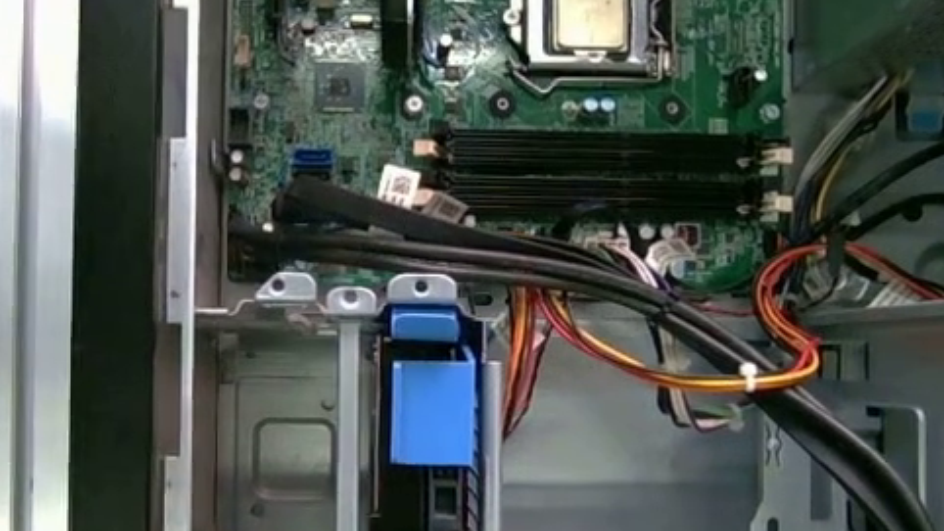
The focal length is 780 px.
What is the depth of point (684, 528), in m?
0.352
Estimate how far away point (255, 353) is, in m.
0.349
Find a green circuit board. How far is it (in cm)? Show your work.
Position in the image: (312, 81)
Opposite edges: (232, 44), (784, 44)
Size in pixels = 784 − 232 = 552 px
Real size ≈ 24.4 cm
Distance = focal length × real size ÷ size in pixels = 780 × 24.4 ÷ 552 = 34.5 cm
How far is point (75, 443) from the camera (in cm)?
17.7
